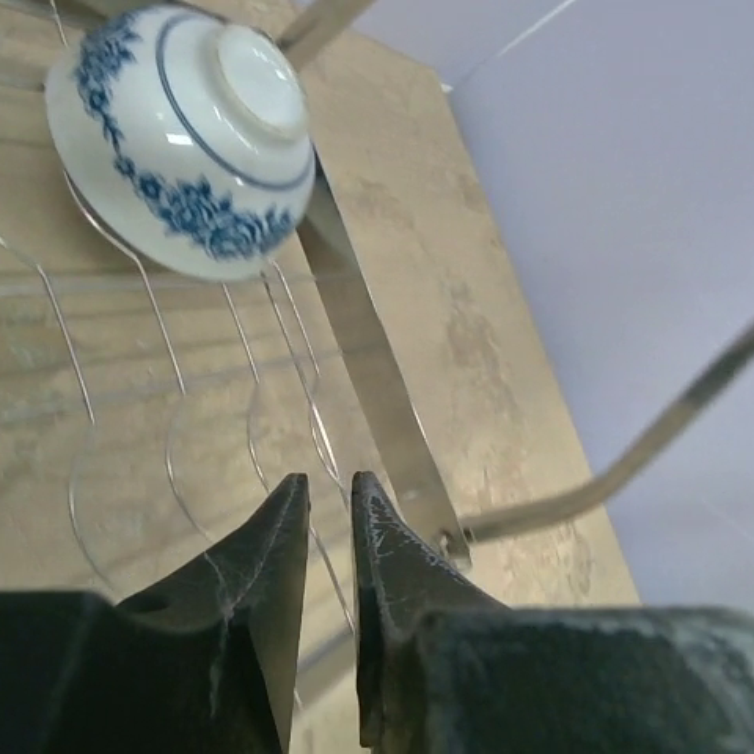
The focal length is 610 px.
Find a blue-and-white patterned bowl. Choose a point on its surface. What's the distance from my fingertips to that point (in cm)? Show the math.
Where the fingertips would meet: pixel (330, 485), depth ≈ 14.8 cm
Blue-and-white patterned bowl: pixel (176, 109), depth ≈ 21.4 cm
Forward = object depth − fingertip depth = 21.4 − 14.8 = 6.6 cm
Right of the fingertips ≈ -5.8 cm
Down from the fingertips ≈ -12.1 cm
Distance = √(forward² + right² + down²) = √(6.6² + (-5.8)² + (-12.1)²) = 15.0 cm
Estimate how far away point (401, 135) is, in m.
0.550
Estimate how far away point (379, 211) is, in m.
0.479
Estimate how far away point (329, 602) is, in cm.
31.6
